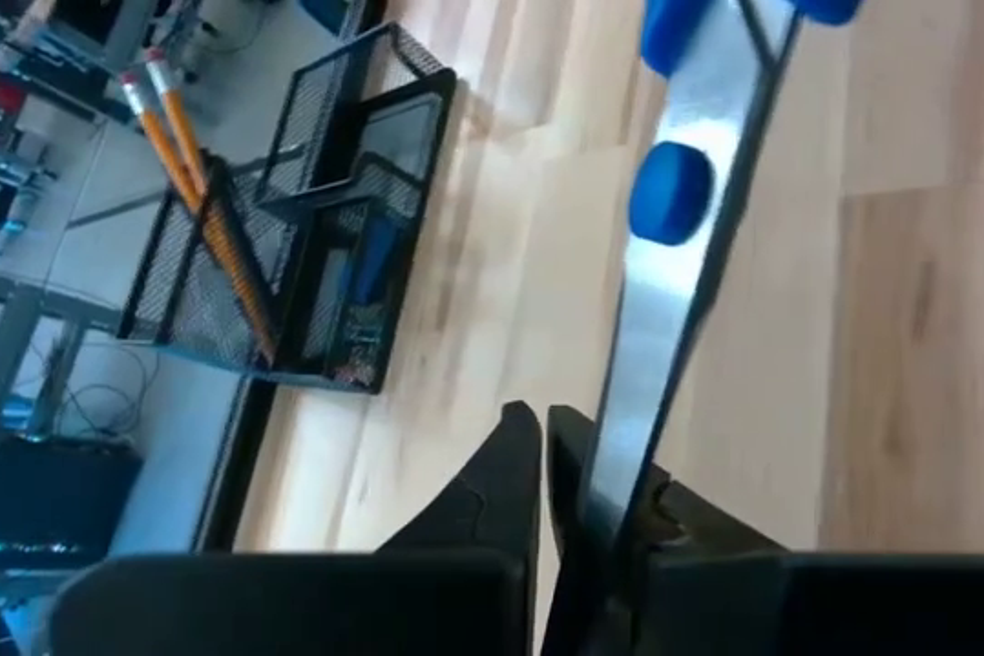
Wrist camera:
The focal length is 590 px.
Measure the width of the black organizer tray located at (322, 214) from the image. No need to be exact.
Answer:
Approx. 11cm.
